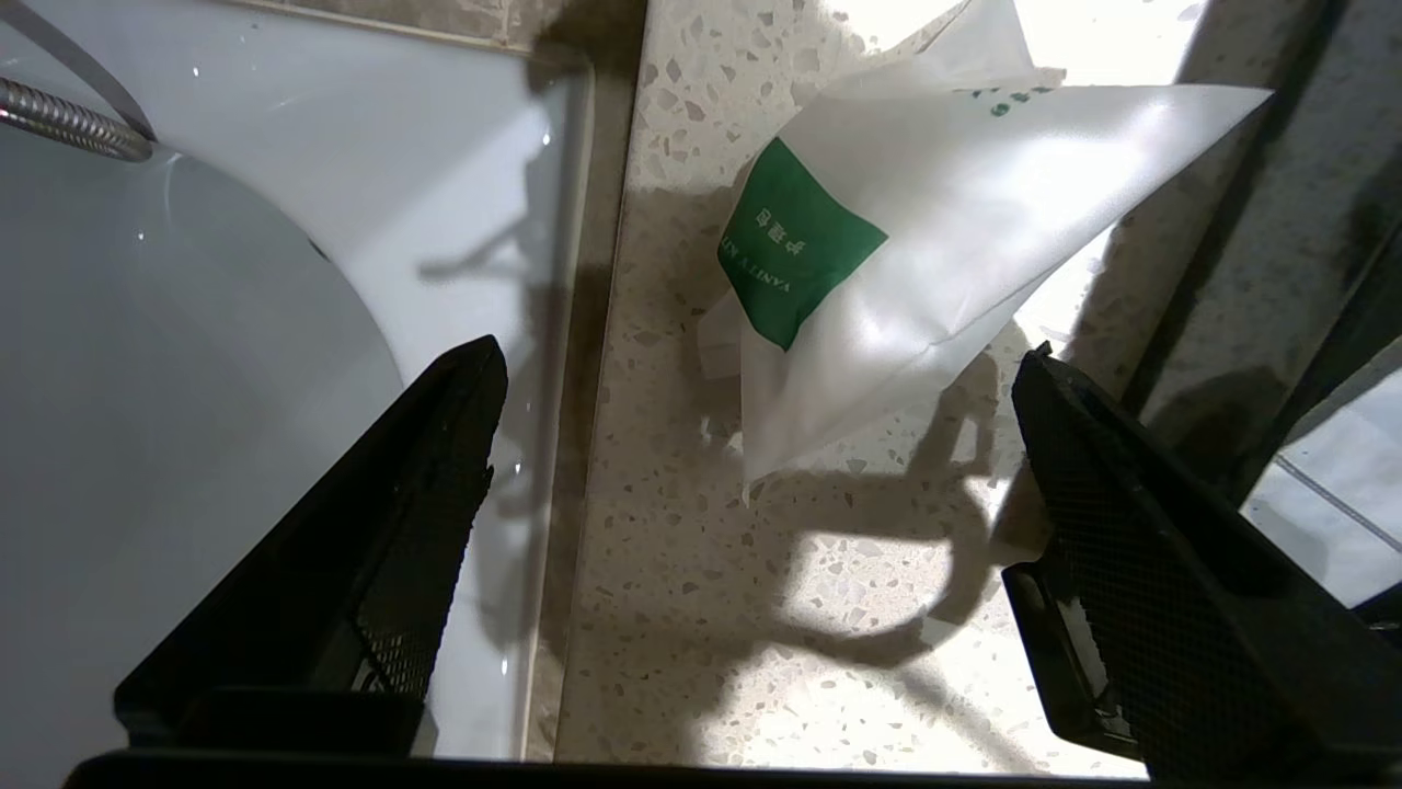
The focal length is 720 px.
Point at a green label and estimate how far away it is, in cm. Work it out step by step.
Pixel: (795, 242)
Endpoints: (737, 293), (826, 192)
Span in pixels = √((826 - 737)² + (293 - 192)²) = 135 px
Actual span ≈ 2.2 cm
Distance = focal length · actual span / span in pixels = 720 · 2.2 / 135 = 11.7 cm
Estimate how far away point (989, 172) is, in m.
0.10
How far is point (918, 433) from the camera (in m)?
0.15
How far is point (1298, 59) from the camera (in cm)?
12.1
